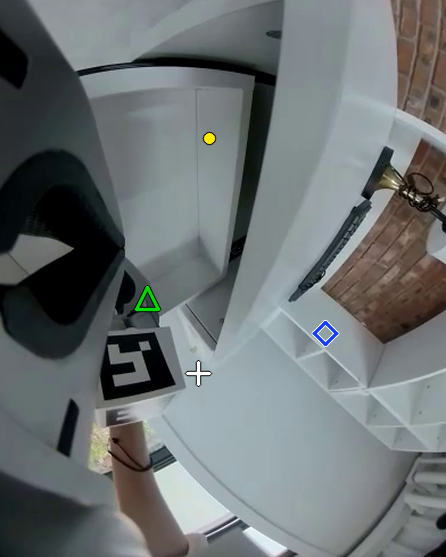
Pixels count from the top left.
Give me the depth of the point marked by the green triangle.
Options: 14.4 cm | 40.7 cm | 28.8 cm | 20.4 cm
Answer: 20.4 cm
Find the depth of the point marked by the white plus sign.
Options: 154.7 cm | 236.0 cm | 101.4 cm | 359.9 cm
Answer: 101.4 cm
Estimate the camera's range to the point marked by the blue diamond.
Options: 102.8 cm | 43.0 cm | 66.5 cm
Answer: 66.5 cm
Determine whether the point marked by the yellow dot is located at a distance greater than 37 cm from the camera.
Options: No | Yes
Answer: No
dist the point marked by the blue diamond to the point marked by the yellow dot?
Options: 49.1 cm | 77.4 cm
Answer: 77.4 cm
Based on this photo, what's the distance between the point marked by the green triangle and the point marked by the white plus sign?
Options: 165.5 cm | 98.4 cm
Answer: 98.4 cm
